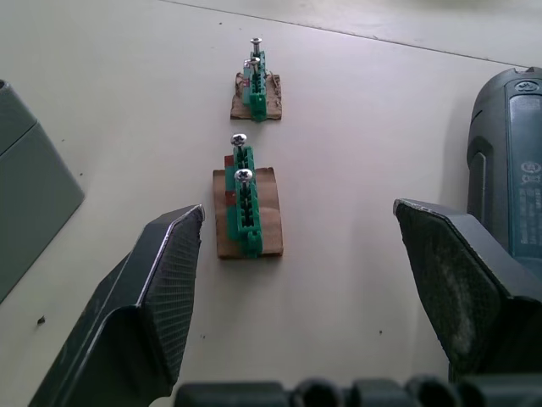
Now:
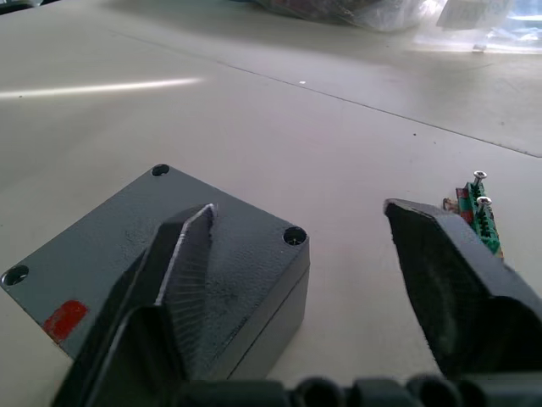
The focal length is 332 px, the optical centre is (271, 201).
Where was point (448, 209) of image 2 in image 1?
[239, 81]
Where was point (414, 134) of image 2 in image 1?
[220, 23]
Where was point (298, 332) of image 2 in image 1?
[74, 209]
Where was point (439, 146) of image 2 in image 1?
[243, 31]
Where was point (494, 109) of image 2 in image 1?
out of view
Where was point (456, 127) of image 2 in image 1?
[262, 13]
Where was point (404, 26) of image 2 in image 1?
out of view
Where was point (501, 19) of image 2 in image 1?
out of view
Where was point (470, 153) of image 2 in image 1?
[270, 33]
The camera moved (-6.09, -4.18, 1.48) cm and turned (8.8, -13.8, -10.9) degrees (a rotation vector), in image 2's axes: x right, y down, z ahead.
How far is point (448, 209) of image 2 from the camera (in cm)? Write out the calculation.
Same point in image 1: (239, 81)
Lens distortion: small
Corrected for the turn = (239, 81) rotated by (-8.8, 13.8, 10.9) degrees = (337, 139)
Shift in x = 337 - 448 = -111 px
Pixels from centre = 337 - 271 = 66 px
Depth = (focal length × move right - pixels from centre × move ahead) / shift = (332 × (-6.09) - 66 × 1.48) / (-111) = (-2021.88 - 97.68) / (-111) = -2119.56 / (-111) = 19.1 cm
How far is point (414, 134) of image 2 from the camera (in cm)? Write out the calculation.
Same point in image 1: (220, 23)
Lens distortion: small
Corrected for the turn = (220, 23) rotated by (-8.8, 13.8, 10.9) degrees = (329, 85)
Shift in x = 329 - 414 = -85 px
Pixels from centre = 329 - 271 = 58 px
Depth = (focal length × move right - pixels from centre × move ahead) / shift = (332 × (-6.09) - 58 × 1.48) / (-85) = (-2021.88 - 85.84) / (-85) = -2107.72 / (-85) = 24.8 cm
